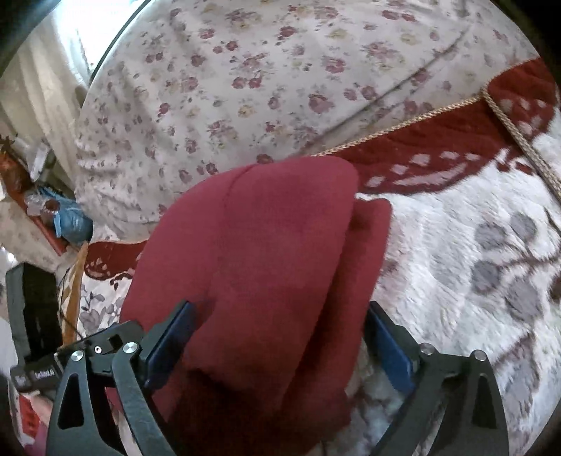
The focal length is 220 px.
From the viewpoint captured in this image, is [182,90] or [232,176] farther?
[182,90]

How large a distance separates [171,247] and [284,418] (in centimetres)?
13.8

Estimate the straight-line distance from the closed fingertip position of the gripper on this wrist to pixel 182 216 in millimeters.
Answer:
105

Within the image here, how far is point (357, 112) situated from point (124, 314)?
13.22 inches

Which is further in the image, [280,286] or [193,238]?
[193,238]

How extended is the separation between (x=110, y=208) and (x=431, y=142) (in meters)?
0.771

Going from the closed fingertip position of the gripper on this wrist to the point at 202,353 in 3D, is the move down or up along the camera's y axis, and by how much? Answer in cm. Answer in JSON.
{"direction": "down", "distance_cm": 2.0}

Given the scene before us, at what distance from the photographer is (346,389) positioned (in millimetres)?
87

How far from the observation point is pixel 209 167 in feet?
1.104

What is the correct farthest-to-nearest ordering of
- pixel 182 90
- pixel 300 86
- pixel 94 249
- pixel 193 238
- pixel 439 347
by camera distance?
1. pixel 94 249
2. pixel 182 90
3. pixel 300 86
4. pixel 193 238
5. pixel 439 347

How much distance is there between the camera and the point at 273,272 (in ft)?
0.335

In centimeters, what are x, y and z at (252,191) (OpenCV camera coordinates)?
(-1.6, -3.3, 14.0)

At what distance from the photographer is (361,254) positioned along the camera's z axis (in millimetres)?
109

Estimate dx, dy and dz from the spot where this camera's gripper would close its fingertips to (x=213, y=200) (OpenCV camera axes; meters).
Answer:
(-0.048, -0.067, 0.026)

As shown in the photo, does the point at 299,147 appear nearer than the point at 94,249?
Yes

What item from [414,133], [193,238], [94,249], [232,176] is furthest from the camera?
[94,249]

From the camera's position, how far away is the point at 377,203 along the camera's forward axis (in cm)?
13.4

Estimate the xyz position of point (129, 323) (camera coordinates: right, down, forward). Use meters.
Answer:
(-0.107, 0.060, 0.123)

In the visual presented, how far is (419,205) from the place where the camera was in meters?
0.136

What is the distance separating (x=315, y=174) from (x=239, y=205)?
0.053 metres

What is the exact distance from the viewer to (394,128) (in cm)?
21.6

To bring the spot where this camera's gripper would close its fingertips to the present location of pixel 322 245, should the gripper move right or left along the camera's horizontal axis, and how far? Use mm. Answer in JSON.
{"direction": "right", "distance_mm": 21}

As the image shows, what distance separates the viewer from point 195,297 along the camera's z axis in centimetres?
11.9

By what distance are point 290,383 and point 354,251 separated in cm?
7.5

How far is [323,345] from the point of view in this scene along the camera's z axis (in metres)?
0.090

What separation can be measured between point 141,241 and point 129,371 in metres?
0.569

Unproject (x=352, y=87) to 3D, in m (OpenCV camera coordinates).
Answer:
(0.096, -0.194, 0.210)
